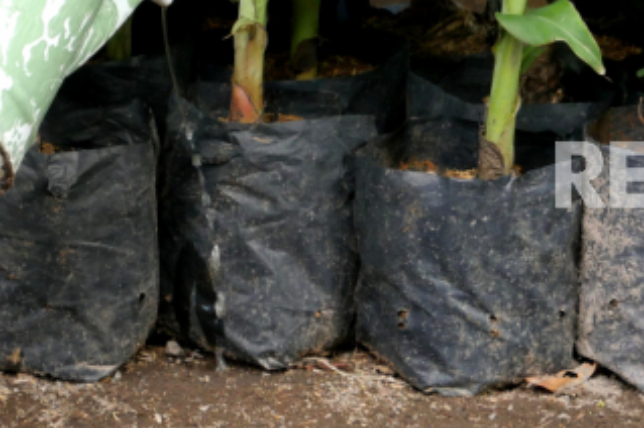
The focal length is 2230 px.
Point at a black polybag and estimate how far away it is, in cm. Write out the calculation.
Position in the image: (59, 243)
Edges: (7, 368), (132, 69)
Size in pixels = √((132 − 7)² + (368 − 69)²) = 324 px
Physical size ≈ 19.8 cm
Distance from the camera = focal length × physical size ÷ size in pixels = 2230 × 19.8 ÷ 324 = 136.3 cm
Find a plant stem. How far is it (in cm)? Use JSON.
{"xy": [507, 47], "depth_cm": 136.4}
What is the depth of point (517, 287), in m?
1.352
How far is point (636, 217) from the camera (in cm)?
135.7
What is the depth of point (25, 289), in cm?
135.9
